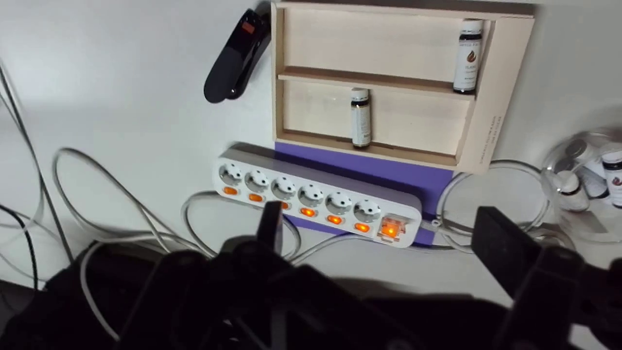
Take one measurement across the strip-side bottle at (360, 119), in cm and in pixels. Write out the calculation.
Physical span ≈ 8.0 cm
Endpoints: (359, 88), (362, 147)
Apparent span = √((362 − 359)² + (147 − 88)²) = 59 px
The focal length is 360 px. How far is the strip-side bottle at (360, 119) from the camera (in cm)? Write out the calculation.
Distance from the camera = focal length × physical span ÷ apparent span = 360 × 8.0 ÷ 59 = 48.8 cm
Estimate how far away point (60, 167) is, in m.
0.677
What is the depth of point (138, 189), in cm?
65.5
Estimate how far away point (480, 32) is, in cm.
38.9
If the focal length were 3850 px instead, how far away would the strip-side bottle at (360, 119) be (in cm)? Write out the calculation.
Distance from the camera = focal length × physical span ÷ apparent span = 3850 × 8.0 ÷ 59 = 522.0 cm
